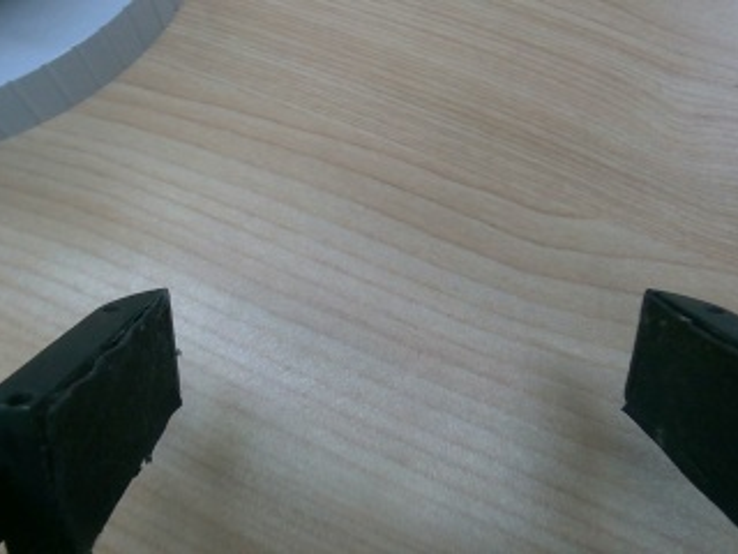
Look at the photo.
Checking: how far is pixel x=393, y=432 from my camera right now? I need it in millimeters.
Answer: 106 mm
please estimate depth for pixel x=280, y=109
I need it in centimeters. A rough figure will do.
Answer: 15 cm
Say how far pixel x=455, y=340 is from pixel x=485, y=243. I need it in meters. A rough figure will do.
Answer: 0.03 m
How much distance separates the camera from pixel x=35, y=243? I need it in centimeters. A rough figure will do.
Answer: 13 cm
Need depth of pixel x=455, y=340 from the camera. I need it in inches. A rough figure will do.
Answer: 5 in
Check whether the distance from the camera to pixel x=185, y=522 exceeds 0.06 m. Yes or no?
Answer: yes
